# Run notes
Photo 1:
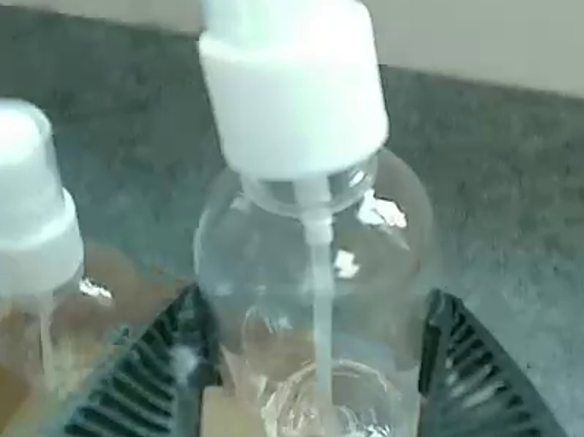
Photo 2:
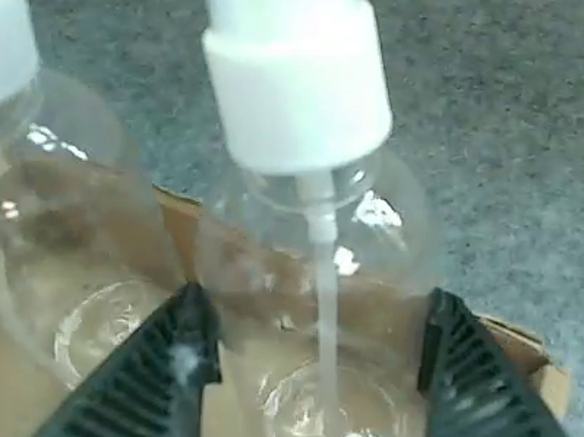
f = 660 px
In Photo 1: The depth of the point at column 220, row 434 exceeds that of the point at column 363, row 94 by 155 millimetres.
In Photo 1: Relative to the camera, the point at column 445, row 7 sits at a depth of 307 millimetres.
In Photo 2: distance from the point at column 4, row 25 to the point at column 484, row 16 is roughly 208 millimetres
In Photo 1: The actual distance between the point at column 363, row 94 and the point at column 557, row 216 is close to 228 millimetres.
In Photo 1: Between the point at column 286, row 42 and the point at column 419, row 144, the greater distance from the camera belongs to the point at column 419, row 144.
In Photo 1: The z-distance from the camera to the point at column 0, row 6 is 376 millimetres.
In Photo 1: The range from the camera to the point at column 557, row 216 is 286 millimetres.
